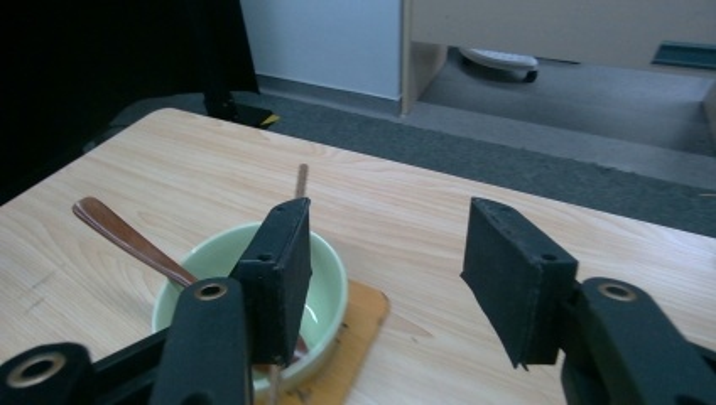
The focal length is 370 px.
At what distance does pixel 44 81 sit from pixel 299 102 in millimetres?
938

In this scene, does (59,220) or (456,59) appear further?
(456,59)

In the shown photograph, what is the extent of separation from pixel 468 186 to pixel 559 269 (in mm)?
336

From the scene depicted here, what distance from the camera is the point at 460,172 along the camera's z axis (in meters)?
1.308

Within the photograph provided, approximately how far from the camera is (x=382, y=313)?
0.288 m

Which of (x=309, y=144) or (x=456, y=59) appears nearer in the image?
(x=309, y=144)

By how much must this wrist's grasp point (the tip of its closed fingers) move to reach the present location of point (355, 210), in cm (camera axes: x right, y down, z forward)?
(-1.0, 0.2, 26.4)

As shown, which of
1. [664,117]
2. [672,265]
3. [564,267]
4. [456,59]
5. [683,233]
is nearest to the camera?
[564,267]

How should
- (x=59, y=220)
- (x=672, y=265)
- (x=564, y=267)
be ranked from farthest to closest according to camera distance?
(x=59, y=220), (x=672, y=265), (x=564, y=267)

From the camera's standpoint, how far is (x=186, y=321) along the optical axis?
0.192 ft

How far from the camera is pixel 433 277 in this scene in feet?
1.029

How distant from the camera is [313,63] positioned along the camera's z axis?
163.8cm

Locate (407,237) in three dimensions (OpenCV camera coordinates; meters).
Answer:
(0.048, 0.033, 0.347)

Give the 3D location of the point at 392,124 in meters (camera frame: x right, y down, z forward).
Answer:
(0.153, -0.332, 1.562)

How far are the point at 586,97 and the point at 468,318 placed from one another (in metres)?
1.724

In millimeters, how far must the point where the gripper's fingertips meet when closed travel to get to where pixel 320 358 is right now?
137

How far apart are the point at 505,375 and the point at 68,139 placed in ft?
4.957

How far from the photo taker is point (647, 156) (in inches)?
51.76

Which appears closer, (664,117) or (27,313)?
(27,313)

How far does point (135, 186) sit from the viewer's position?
0.426 metres

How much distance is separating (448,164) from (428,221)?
103.6cm

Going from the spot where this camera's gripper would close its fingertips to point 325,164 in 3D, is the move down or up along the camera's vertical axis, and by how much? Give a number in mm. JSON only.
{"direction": "up", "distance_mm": 51}

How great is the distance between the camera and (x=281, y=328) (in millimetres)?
71

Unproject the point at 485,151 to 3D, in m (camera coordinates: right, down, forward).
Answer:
(0.488, -0.194, 1.388)

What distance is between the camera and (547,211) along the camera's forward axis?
1.181ft

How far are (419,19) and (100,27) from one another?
3.582ft

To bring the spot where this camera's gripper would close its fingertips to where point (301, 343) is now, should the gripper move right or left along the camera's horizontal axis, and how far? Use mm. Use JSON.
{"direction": "left", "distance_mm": 48}
